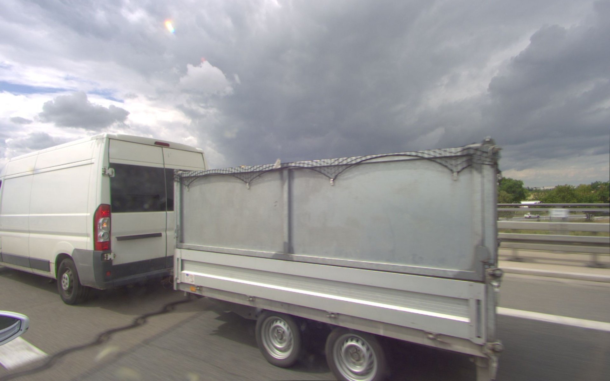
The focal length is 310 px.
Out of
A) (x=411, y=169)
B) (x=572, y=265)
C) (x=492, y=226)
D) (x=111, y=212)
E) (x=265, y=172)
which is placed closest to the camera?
(x=492, y=226)

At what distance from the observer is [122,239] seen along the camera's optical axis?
3861mm

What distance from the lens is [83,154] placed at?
14.9ft

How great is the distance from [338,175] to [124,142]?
303 centimetres

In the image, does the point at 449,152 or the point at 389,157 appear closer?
the point at 449,152

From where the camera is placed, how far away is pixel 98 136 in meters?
4.38

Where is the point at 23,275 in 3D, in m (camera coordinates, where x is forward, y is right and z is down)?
(6.43, -5.82, 1.57)

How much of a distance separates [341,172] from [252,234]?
3.44 ft

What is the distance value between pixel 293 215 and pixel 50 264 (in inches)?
178

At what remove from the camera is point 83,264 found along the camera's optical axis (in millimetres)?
4567

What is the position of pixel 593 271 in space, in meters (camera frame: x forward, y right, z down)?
(5.87, 5.43, 1.37)

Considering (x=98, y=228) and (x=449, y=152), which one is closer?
(x=449, y=152)

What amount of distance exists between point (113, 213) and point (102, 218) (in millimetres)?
260

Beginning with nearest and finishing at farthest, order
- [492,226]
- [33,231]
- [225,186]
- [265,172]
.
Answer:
[492,226] → [265,172] → [225,186] → [33,231]

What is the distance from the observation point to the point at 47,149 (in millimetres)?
5325

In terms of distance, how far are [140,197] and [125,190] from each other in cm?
21

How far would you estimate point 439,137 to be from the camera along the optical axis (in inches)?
77.7

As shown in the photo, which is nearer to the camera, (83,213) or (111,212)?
(111,212)

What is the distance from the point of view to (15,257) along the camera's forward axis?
5635 millimetres

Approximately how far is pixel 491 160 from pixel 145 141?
4.00 metres

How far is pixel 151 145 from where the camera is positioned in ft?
13.8

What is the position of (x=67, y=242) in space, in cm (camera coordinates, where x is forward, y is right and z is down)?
(455, -347, 64)

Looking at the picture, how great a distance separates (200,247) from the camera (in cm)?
481
